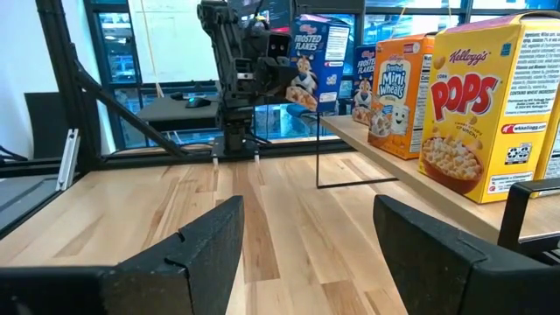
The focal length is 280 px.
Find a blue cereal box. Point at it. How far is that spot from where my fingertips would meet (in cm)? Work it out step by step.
Where the fingertips would meet: at (313, 206), depth ≈ 10.9 cm
Blue cereal box: at (319, 31), depth ≈ 38.5 cm
Forward = object depth − fingertip depth = 38.5 − 10.9 = 27.6 cm
Right of the fingertips ≈ 3.6 cm
Down from the fingertips ≈ -19.1 cm
Total distance = √(forward² + right² + down²) = √(27.6² + 3.6² + (-19.1)²) = 33.8 cm
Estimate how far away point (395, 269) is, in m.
0.088
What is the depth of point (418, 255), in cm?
7.6
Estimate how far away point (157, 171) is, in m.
0.689
